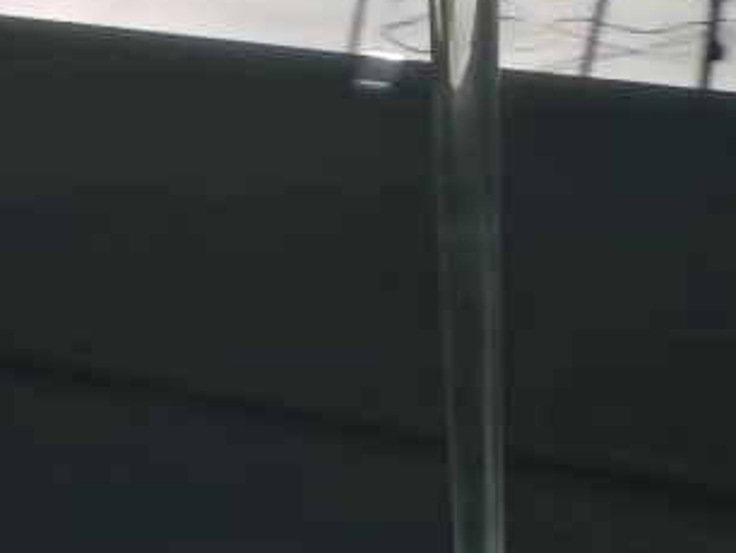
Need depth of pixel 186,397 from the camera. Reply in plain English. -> Pixel 186,397 has a depth from the camera of 604mm.
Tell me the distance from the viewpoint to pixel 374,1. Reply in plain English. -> Measured from the camera, pixel 374,1 is 2695mm away.
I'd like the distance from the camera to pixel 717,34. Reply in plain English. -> The camera's distance to pixel 717,34 comes out to 2599mm.
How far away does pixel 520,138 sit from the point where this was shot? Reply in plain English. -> From the lens, pixel 520,138 is about 792mm away.
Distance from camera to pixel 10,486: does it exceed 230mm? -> yes
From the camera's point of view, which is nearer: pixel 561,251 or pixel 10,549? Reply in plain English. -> When pixel 561,251 and pixel 10,549 are compared by distance to the camera, the closer is pixel 10,549.
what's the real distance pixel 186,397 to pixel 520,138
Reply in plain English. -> Going straight from pixel 186,397 to pixel 520,138 covers 274mm.
